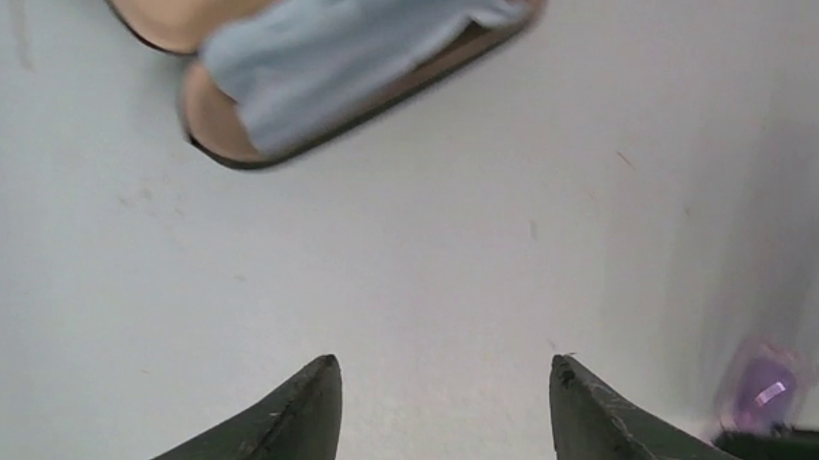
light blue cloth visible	Yes
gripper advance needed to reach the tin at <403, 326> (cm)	Can't see any tin
